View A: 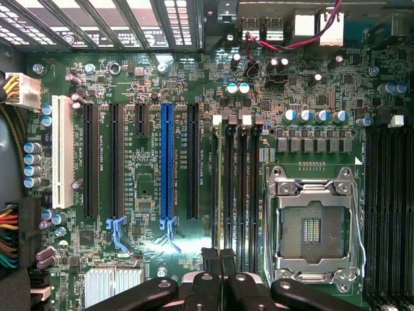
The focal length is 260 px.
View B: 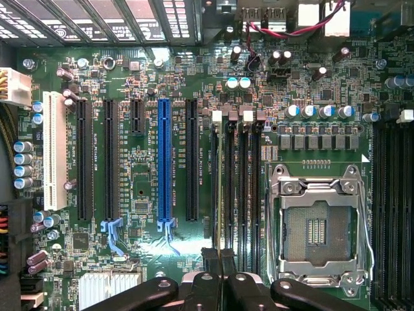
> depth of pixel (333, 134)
It's 19.7 cm away.
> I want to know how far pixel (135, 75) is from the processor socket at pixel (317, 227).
Looks like 18.4 cm.
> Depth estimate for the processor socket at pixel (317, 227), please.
Estimated at 19.6 cm.
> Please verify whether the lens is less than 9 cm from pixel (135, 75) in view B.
No
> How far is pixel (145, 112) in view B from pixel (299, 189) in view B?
Just about 13.1 cm.
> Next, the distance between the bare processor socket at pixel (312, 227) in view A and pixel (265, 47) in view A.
Somewhere around 15.1 cm.
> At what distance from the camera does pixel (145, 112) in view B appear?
Roughly 19.7 cm from the viewpoint.
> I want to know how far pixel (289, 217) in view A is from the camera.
The camera is 20.5 cm from pixel (289, 217) in view A.
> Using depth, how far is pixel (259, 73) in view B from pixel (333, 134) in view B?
7.5 cm
